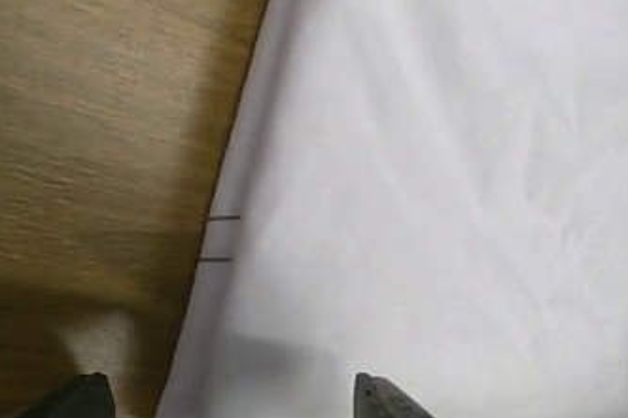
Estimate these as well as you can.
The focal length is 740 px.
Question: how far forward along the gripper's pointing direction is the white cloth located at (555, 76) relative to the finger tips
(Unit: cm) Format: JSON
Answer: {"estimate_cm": 9.0}

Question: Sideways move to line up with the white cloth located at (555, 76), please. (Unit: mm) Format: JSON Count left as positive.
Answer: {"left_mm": -85}

